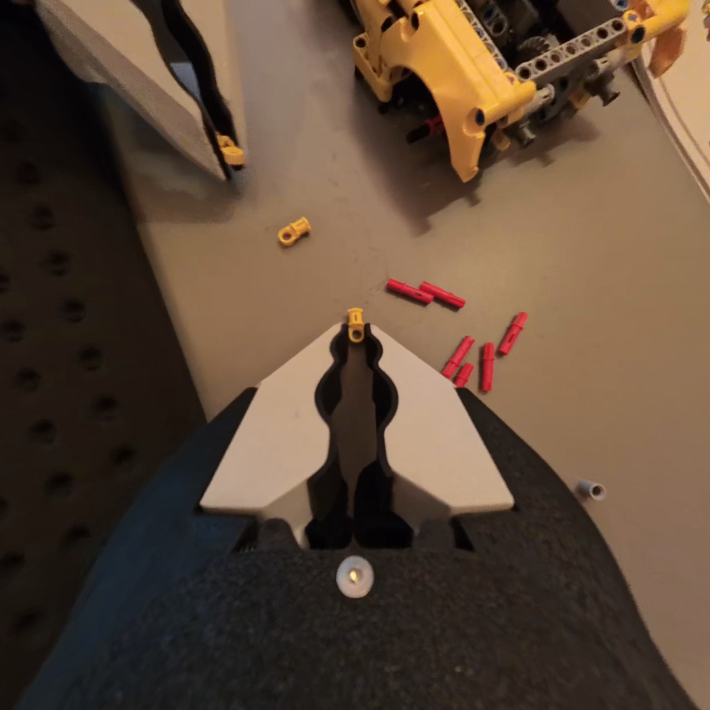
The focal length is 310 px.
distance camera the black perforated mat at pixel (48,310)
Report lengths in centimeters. The camera is 13.0 cm from the black perforated mat at pixel (48,310).
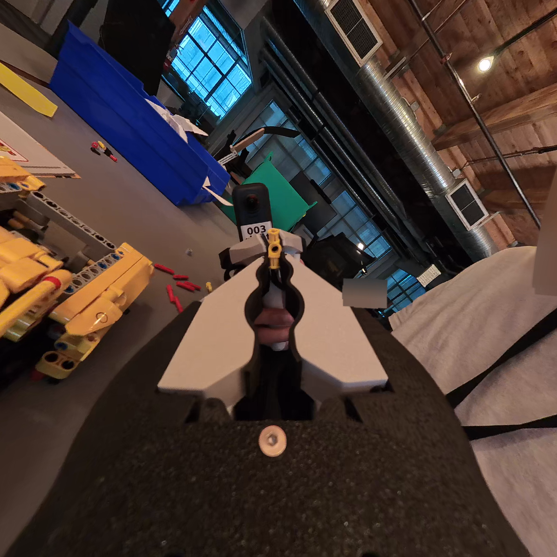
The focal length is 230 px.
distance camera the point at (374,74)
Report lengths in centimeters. The camera is 287.2 cm from the point at (374,74).
